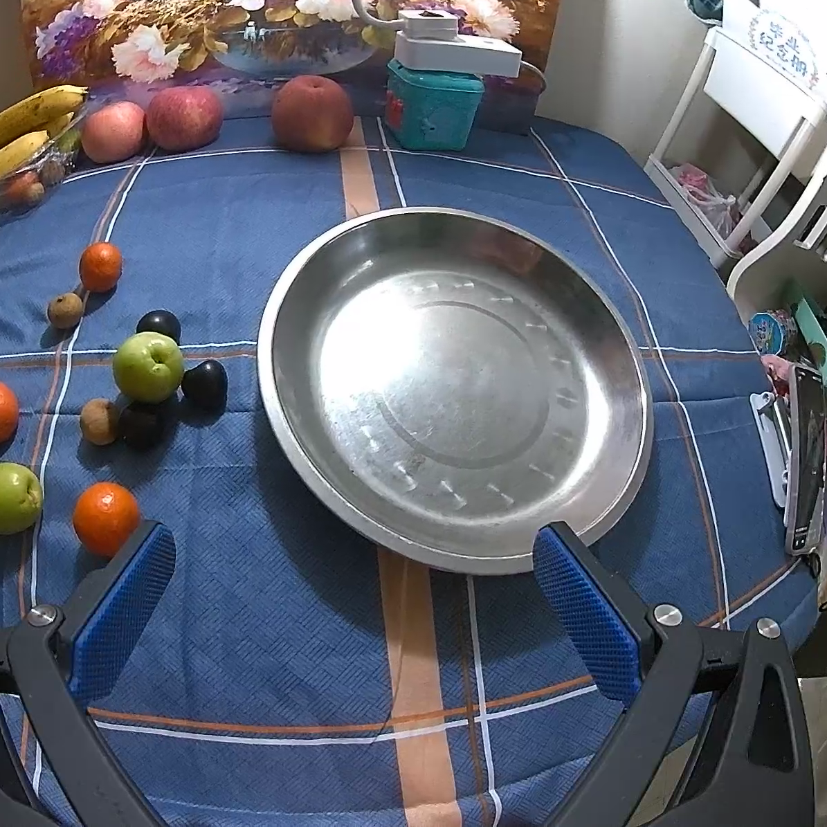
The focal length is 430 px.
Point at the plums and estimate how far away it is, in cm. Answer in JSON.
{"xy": [203, 385], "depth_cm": 21.6}
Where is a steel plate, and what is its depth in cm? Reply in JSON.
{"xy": [284, 412], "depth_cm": 19.4}
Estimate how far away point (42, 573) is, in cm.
17.4
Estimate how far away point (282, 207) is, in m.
0.299
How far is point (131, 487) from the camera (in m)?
0.203
